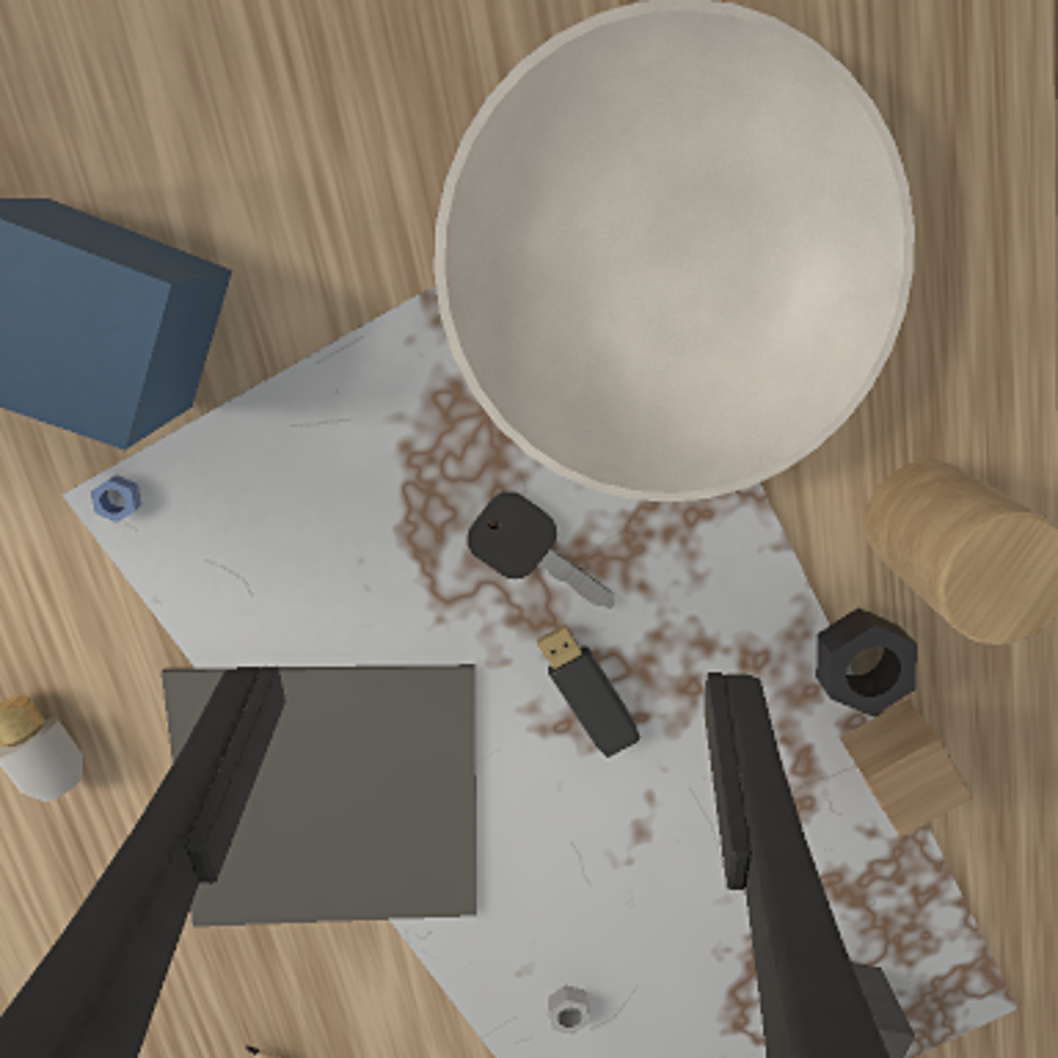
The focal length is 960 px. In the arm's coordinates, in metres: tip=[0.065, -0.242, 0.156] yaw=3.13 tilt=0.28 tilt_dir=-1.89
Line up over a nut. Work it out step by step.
Nut: at (125, 491)
Going straight down, the gripper lands at: (499, 378)
Offset right in the picture ~ -0.122 m
Offset up in the picture ~ -0.041 m
Picture right, in the arm's axes = (cos(yaw), sin(yaw)) = (cos(3.13), sin(3.13)) = (-1.000, 0.012)
Picture up, in the arm's axes = (-sin(yaw), cos(yaw)) = (-0.012, -1.000)
Move = offset right * picture right + offset up * picture up = -0.122 * (-1.000, 0.012) + (-0.041) * (-0.012, -1.000) = (0.122, 0.040) m
Target = tip + move = (0.065, -0.242) + (0.122, 0.040) = (0.187, -0.202) m
Distance to move = sqrt(0.122**2 + 0.040**2) = 0.128 m
Already lined up (within 0.02 m)? 0.128 >= 0.02, so no
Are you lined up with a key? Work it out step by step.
Key: at (527, 546)
Going straight down, the gripper lands at: (499, 378)
Offset right in the picture ~ 0.010 m
Offset up in the picture ~ -0.063 m
Picture right, in the arm's axes = (cos(yaw), sin(yaw)) = (cos(3.13), sin(3.13)) = (-1.000, 0.012)
Picture up, in the arm's axes = (-sin(yaw), cos(yaw)) = (-0.012, -1.000)
Move = offset right * picture right + offset up * picture up = 0.010 * (-1.000, 0.012) + (-0.063) * (-0.012, -1.000) = (-0.009, 0.063) m
Target = tip + move = (0.065, -0.242) + (-0.009, 0.063) = (0.056, -0.179) m
Distance to move = sqrt((-0.009)**2 + 0.063**2) = 0.064 m
Lined up (within 0.02 m)? 0.064 >= 0.02, so no
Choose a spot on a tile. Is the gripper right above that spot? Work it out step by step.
Tile: at (348, 797)
Going straight down, the gripper lands at: (499, 378)
Offset right in the picture ~ -0.058 m
Offset up in the picture ~ -0.163 m
Picture right, in the arm's axes = (cos(yaw), sin(yaw)) = (cos(3.13), sin(3.13)) = (-1.000, 0.012)
Picture up, in the arm's axes = (-sin(yaw), cos(yaw)) = (-0.012, -1.000)
Move = offset right * picture right + offset up * picture up = -0.058 * (-1.000, 0.012) + (-0.163) * (-0.012, -1.000) = (0.060, 0.162) m
Target = tip + move = (0.065, -0.242) + (0.060, 0.162) = (0.125, -0.080) m
Distance to move = sqrt(0.060**2 + 0.162**2) = 0.173 m
Lined up (within 0.02 m)? 0.173 >= 0.02, so no
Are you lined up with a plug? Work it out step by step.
Plug: at (588, 692)
Going straight down, the gripper lands at: (499, 378)
Offset right in the picture ~ 0.031 m
Offset up in the picture ~ -0.118 m
Picture right, in the arm's axes = (cos(yaw), sin(yaw)) = (cos(3.13), sin(3.13)) = (-1.000, 0.012)
Picture up, in the arm's axes = (-sin(yaw), cos(yaw)) = (-0.012, -1.000)
Move = offset right * picture right + offset up * picture up = 0.031 * (-1.000, 0.012) + (-0.118) * (-0.012, -1.000) = (-0.030, 0.118) m
Target = tip + move = (0.065, -0.242) + (-0.030, 0.118) = (0.035, -0.124) m
Distance to move = sqrt((-0.030)**2 + 0.118**2) = 0.122 m
Lined up (within 0.02 m)? 0.122 >= 0.02, so no
